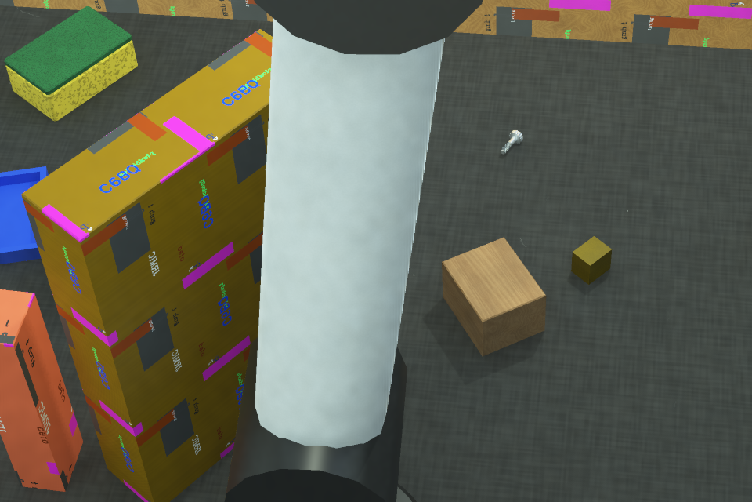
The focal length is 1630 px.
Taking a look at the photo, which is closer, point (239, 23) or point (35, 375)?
point (35, 375)

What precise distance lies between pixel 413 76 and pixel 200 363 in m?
0.44

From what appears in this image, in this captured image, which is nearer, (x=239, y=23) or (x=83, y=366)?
(x=83, y=366)

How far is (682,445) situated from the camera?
1216mm

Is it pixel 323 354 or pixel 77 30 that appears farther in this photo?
pixel 77 30

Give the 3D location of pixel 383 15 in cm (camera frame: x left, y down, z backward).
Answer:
(-0.3, -10.0, -68.9)

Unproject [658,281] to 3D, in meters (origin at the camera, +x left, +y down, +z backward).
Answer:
(-0.229, 0.024, -1.321)

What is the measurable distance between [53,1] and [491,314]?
2.999ft

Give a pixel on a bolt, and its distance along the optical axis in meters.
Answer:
(514, 139), 1.424 meters

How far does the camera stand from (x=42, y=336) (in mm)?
1135

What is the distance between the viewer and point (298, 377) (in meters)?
0.92

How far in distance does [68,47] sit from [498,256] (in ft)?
1.53

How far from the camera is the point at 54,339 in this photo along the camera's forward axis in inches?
51.72

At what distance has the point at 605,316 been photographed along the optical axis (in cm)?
130.0

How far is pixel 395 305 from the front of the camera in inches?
35.37

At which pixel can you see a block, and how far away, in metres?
[591,260], 1.308 metres

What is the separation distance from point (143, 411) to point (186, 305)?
0.279 feet

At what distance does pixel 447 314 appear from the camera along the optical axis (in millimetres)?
1310

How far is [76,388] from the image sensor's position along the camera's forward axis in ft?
4.20
